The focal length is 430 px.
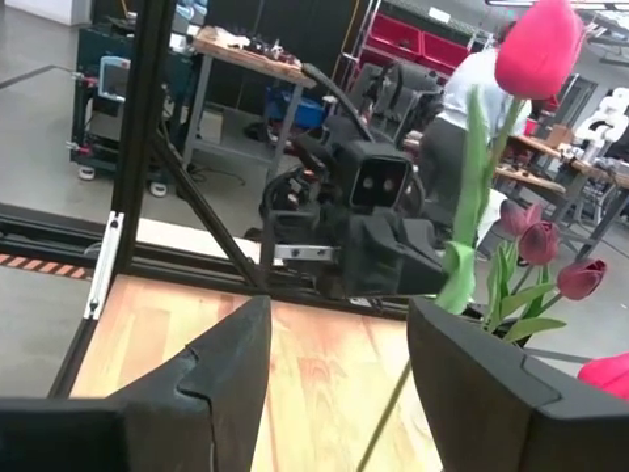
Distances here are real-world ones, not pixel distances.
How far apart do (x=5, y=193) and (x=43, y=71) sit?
8.213ft

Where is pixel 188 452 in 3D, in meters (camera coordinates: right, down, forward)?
(-0.015, 0.025, 0.048)

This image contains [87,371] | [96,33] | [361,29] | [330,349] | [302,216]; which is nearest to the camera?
[302,216]

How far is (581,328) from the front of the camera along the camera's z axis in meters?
3.073

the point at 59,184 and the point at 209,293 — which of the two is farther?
the point at 59,184

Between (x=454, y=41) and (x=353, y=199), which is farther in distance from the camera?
(x=454, y=41)

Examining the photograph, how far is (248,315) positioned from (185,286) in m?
0.621

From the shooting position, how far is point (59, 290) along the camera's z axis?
5.613ft

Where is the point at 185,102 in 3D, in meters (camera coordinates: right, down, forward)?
(-0.800, -0.821, 2.584)

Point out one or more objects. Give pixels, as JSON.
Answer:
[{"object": "red tulip", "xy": [541, 47]}]

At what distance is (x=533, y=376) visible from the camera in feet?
0.220

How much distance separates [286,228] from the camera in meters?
0.313

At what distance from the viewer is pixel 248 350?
0.250 ft

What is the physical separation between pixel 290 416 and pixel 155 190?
2.357 meters

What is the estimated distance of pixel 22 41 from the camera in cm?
448.1

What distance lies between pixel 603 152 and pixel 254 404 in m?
4.009

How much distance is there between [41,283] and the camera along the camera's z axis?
1.705 m

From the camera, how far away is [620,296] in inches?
152.91
